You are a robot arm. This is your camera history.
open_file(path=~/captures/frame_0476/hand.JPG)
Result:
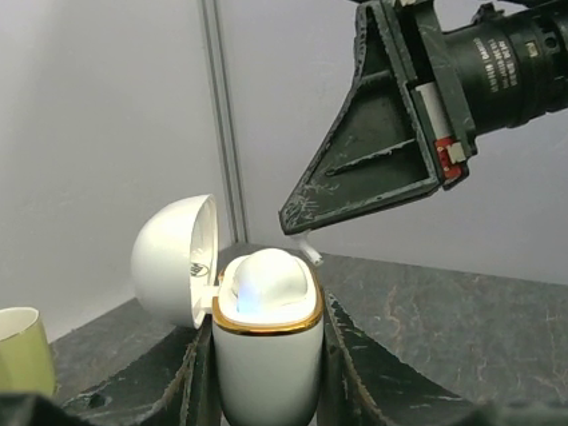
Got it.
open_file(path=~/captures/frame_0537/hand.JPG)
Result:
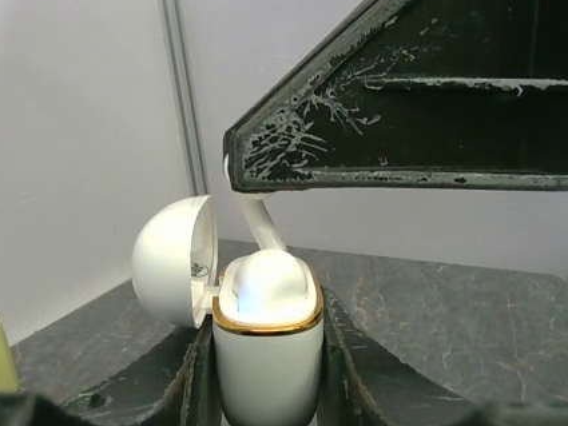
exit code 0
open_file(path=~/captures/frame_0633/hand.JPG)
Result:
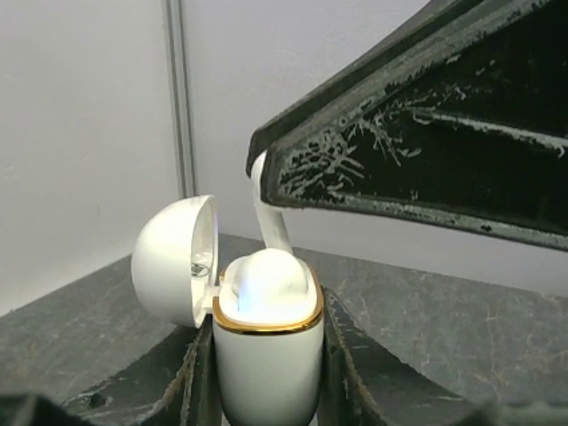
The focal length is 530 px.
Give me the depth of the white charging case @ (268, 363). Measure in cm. 9.8 centimetres
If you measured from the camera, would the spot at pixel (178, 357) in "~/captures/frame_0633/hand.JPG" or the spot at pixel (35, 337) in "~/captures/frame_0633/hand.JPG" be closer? the spot at pixel (178, 357) in "~/captures/frame_0633/hand.JPG"
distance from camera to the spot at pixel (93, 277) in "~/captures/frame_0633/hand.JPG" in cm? 81.2 centimetres
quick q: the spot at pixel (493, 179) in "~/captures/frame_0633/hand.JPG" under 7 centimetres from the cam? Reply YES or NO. NO
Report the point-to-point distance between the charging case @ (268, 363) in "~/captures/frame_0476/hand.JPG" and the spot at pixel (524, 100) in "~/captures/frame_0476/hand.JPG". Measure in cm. 22.6 centimetres
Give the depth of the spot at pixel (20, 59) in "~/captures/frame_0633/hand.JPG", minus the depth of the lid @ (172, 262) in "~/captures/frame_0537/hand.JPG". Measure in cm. 61.6 centimetres
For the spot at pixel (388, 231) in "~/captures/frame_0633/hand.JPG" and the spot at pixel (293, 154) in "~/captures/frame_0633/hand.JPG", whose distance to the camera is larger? the spot at pixel (388, 231) in "~/captures/frame_0633/hand.JPG"
